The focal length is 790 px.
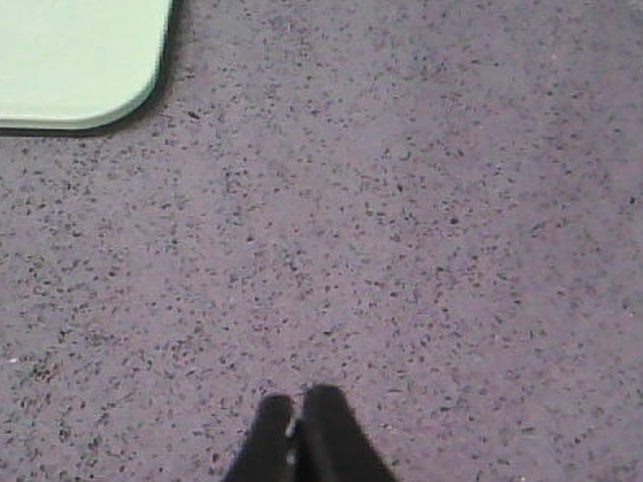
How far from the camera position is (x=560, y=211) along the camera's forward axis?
12.81 inches

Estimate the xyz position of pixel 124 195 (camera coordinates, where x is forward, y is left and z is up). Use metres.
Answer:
(0.328, 0.082, 0.019)

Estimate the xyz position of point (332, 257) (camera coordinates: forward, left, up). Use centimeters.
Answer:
(31.1, -0.4, -0.6)

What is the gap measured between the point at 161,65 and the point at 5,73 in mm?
71

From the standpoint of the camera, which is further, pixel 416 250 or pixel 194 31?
pixel 194 31

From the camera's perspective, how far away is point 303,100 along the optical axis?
0.360 meters

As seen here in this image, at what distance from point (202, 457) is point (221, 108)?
16.1cm

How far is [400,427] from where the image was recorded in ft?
0.892

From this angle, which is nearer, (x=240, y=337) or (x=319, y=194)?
(x=240, y=337)

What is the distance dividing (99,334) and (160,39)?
0.148 metres

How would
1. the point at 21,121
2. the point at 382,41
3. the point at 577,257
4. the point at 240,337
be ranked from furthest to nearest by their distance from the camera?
1. the point at 382,41
2. the point at 21,121
3. the point at 577,257
4. the point at 240,337

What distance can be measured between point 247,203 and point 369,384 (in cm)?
9.3

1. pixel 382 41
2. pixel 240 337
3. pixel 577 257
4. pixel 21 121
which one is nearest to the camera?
pixel 240 337

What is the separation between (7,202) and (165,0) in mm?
130

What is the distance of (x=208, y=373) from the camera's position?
282mm

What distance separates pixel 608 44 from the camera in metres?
0.382

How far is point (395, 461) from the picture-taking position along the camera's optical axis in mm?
265

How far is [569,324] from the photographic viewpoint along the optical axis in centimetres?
29.6

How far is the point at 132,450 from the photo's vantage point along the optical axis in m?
0.266

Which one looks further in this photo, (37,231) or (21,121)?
(21,121)

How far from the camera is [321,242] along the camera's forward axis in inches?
12.41

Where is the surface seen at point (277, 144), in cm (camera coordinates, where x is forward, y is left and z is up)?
(34.5, 1.9, 4.2)

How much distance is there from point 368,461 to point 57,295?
23.4cm
